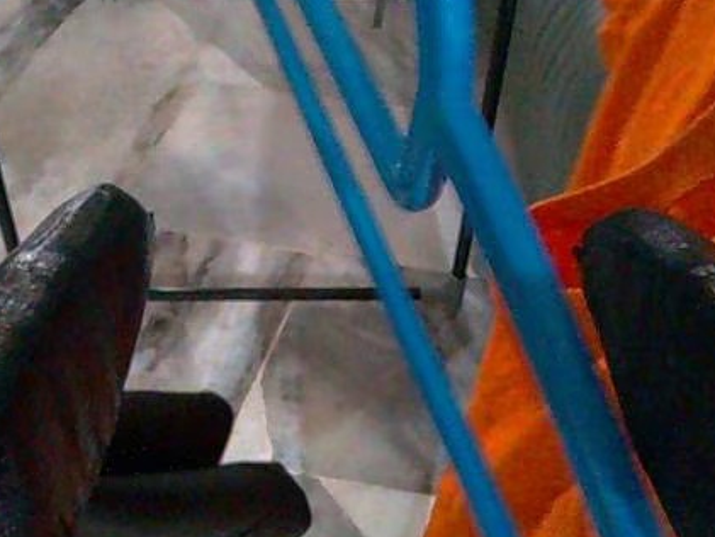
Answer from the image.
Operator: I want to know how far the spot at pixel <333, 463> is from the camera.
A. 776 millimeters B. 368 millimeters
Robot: A
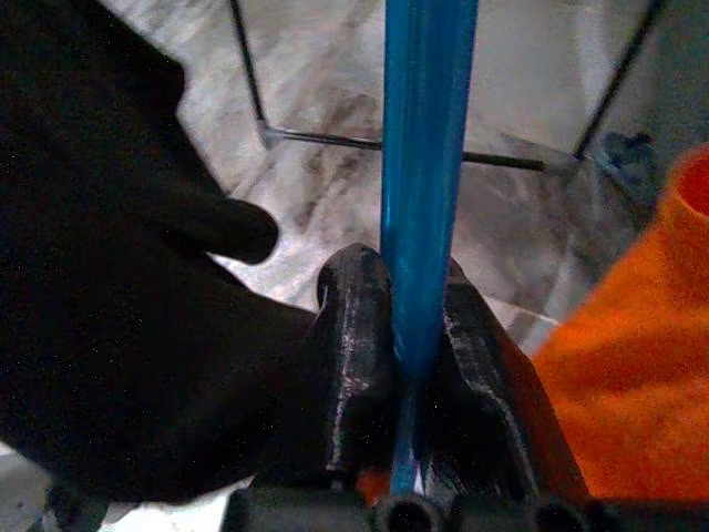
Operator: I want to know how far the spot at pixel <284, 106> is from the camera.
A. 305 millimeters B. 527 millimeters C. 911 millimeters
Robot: C
